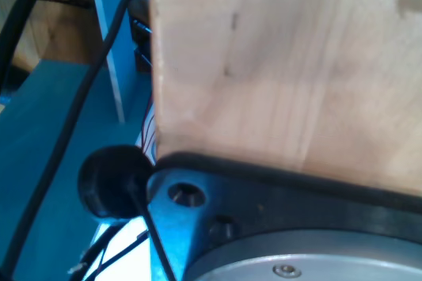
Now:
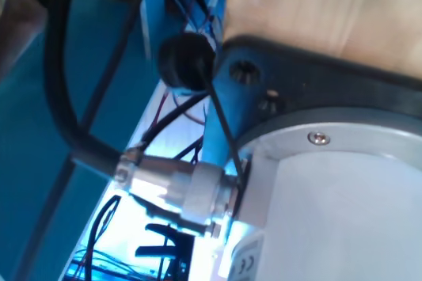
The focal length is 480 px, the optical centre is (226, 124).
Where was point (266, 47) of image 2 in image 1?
[208, 167]
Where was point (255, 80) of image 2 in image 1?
[200, 202]
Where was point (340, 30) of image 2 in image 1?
[297, 144]
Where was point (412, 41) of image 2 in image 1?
[386, 154]
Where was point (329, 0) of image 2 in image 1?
[278, 112]
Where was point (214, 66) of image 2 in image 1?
[148, 191]
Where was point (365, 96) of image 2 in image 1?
[337, 217]
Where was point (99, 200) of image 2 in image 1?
hidden
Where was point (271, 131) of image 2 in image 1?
[227, 262]
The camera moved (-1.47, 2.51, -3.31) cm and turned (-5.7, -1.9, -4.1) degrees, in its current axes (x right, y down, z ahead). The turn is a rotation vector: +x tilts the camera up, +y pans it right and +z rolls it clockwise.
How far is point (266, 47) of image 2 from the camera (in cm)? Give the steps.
Match in image 1: (208, 167)
Lens distortion: small
Without the rotation = (208, 167) rotated by (5.7, 1.9, 4.1) degrees = (223, 118)
Disparity in y = 118 - 47 = 71 px
Pixels from centre = 118 - 124 = -6 px
Depth = (focal length * move down - pixels from centre * move ahead) / disparity = (480 * 2.51 - (-6) * (-3.31)) / 71 = (1204.8 - 19.86) / 71 = 1184.94 / 71 = 16.7 cm
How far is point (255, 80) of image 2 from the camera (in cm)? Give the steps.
Match in image 1: (200, 202)
Lens distortion: small
Without the rotation = (200, 202) rotated by (5.7, 1.9, 4.1) degrees = (212, 152)
Disparity in y = 152 - 80 = 72 px
Pixels from centre = 152 - 124 = 28 px
Depth = (focal length * move down - pixels from centre * move ahead) / disparity = (480 * 2.51 - 28 * (-3.31)) / 72 = (1204.8 - (-92.68)) / 72 = 1297.48 / 72 = 18.0 cm
